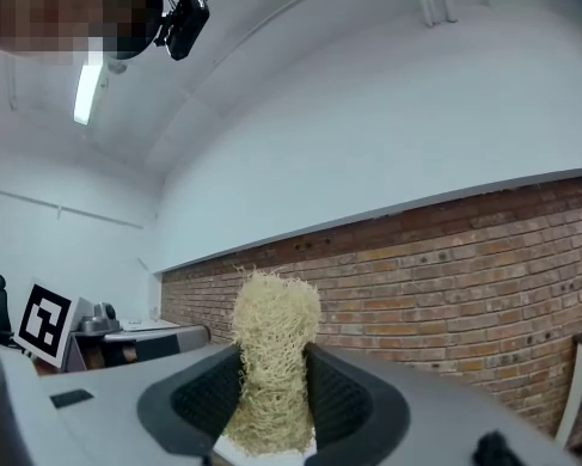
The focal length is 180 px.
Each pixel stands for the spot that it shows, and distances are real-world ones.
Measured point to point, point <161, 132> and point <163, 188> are 3.5 ft apart.
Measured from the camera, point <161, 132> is 6.6 ft away.
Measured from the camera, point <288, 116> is 4.2 ft away.
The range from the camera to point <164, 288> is 7.0 ft.
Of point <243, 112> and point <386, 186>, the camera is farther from point <243, 112>.
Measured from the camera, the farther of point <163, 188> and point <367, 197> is point <163, 188>.
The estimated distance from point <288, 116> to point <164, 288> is 8.5 ft.
